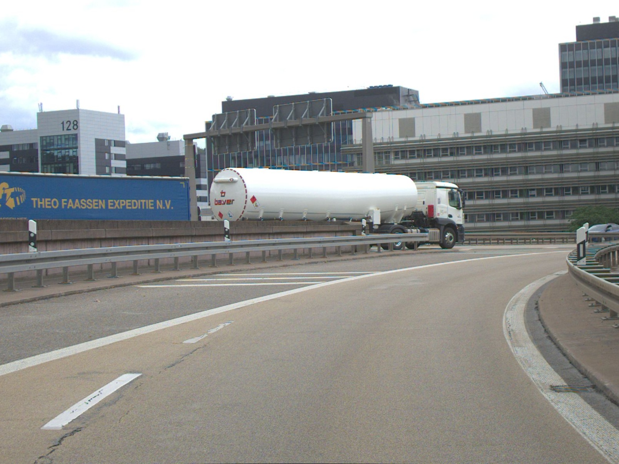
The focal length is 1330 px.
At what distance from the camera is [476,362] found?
1388 cm

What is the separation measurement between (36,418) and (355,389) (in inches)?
120

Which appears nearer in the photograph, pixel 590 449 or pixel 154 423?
pixel 590 449

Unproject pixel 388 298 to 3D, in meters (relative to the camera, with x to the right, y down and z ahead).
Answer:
(1.43, 1.20, 24.03)

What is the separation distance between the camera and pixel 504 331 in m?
17.7

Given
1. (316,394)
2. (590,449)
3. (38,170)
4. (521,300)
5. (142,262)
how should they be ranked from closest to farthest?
(590,449), (316,394), (521,300), (142,262), (38,170)

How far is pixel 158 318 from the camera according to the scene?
18821 millimetres

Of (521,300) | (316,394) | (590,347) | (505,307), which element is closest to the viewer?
(316,394)

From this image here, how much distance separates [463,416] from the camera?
10194 mm

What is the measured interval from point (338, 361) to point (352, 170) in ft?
142

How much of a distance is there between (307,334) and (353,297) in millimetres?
7361

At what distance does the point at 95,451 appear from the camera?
845cm

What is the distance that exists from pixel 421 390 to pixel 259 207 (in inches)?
1601

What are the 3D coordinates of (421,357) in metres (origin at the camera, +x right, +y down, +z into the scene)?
(1.20, 1.35, 14.31)

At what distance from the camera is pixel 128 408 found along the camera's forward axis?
1031 centimetres

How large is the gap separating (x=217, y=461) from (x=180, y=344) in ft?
22.9

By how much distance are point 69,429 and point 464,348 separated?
6.98 m

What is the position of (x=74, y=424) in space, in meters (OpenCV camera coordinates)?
(-1.69, 1.37, 9.49)

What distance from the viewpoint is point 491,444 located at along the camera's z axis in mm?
8919

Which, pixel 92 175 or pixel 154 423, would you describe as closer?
pixel 154 423

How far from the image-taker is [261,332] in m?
17.0

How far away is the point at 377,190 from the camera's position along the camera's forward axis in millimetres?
56975

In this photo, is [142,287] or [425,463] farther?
[142,287]
